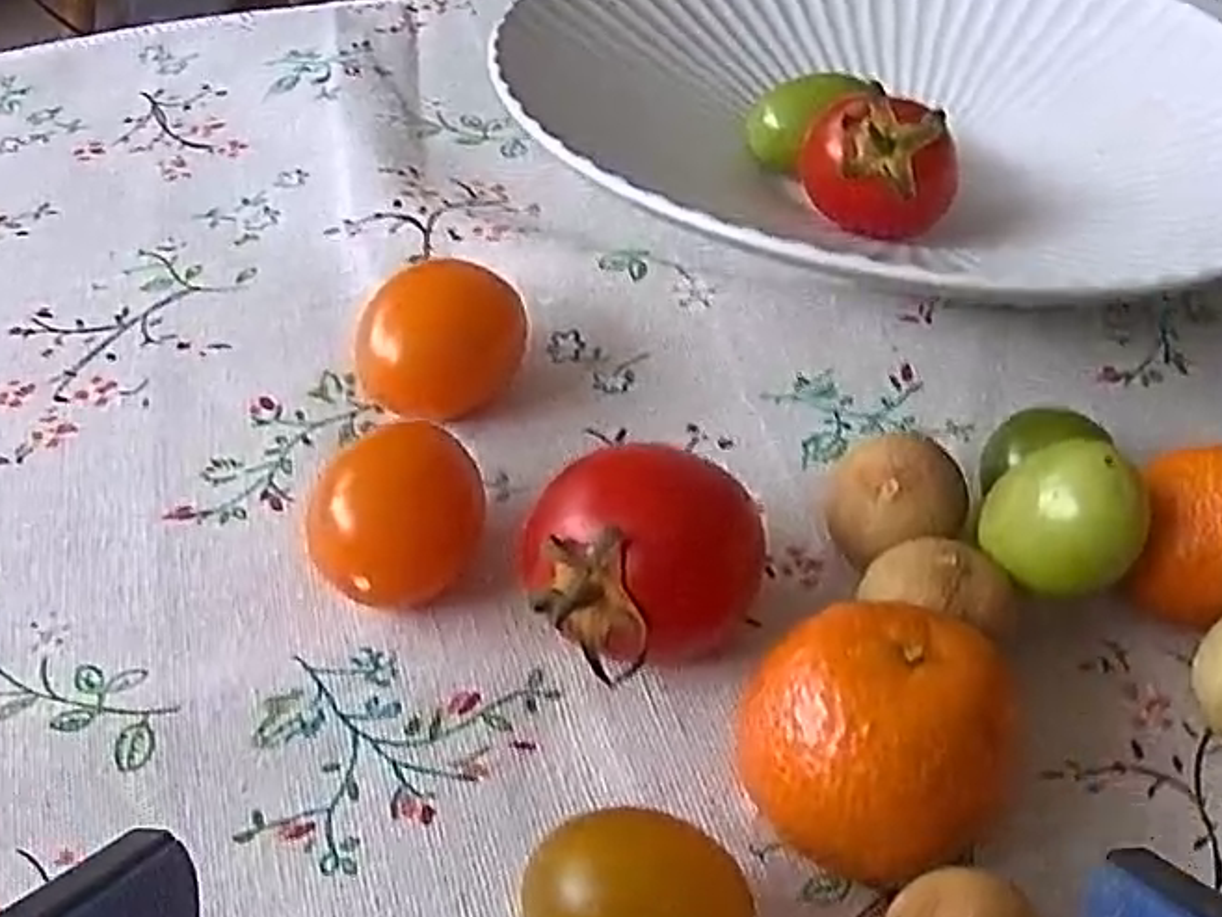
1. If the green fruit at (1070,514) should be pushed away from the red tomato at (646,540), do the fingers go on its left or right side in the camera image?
left
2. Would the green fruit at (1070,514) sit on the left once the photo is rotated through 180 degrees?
yes
